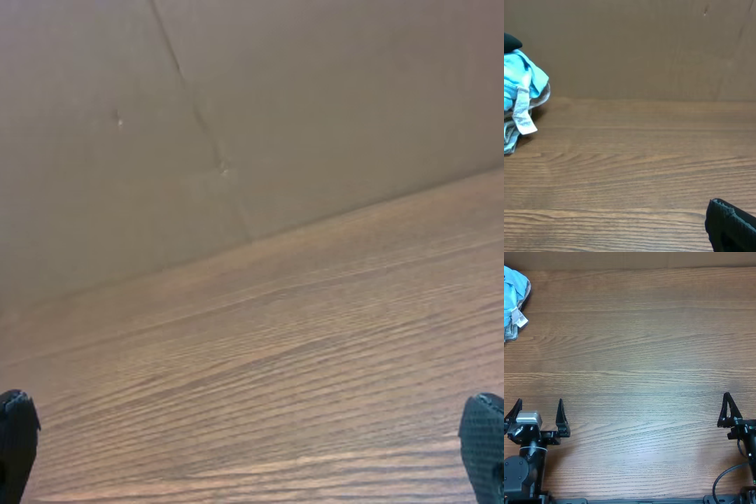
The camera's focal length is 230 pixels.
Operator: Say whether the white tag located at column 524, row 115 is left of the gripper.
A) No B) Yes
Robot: B
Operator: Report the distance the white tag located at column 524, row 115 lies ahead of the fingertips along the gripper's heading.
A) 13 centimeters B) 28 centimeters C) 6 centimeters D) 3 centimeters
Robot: B
